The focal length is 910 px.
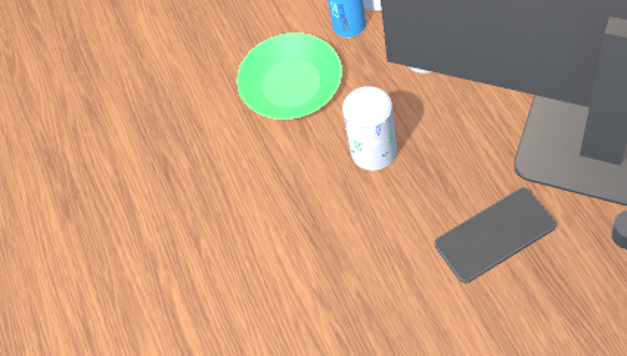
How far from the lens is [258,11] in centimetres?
147.8

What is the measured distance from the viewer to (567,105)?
1299 mm

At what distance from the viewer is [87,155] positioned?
1.38 meters

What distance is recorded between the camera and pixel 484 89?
1.34 meters

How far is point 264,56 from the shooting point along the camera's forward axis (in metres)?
1.41

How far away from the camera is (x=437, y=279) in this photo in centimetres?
120.7

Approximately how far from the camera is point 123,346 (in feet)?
4.01

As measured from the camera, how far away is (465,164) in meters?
1.29

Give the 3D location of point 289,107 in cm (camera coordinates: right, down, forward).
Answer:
(-3.6, -10.7, 137.0)

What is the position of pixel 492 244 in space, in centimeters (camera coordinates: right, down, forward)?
(23.5, 8.7, 121.2)

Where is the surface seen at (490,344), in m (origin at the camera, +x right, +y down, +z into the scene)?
(0.221, 0.208, 1.156)

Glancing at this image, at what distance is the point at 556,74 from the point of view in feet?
3.82
